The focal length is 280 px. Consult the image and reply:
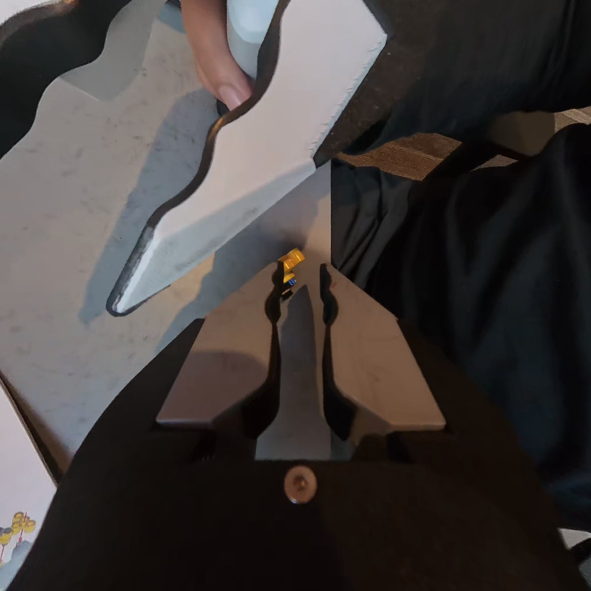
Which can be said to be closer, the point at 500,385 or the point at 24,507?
the point at 24,507

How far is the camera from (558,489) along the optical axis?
0.562 ft

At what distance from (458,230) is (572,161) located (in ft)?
0.264

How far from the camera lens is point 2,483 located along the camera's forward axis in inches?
4.72

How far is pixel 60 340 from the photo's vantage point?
138mm

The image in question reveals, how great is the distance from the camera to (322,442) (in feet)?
0.583

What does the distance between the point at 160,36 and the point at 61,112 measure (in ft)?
0.245

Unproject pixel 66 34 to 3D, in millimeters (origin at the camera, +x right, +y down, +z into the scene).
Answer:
(-46, -53, 57)

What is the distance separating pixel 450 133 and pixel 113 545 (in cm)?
33.9

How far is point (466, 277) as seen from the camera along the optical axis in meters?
0.205

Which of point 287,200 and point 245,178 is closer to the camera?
point 245,178

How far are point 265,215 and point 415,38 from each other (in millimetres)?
116

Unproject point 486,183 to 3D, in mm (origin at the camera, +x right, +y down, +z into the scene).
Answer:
(171, -99, 239)

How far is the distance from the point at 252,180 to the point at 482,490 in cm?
8.2

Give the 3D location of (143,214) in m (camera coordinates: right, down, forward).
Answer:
(-0.083, -0.045, 0.154)

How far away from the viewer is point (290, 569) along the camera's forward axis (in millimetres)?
41

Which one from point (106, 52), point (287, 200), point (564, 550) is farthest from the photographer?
point (287, 200)

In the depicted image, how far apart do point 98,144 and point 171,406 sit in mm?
154

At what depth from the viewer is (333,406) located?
0.238 ft

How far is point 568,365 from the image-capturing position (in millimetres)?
161

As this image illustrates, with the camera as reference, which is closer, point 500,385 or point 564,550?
point 564,550

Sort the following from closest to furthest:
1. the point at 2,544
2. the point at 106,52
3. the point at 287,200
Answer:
the point at 106,52
the point at 2,544
the point at 287,200

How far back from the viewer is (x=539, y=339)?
0.557ft
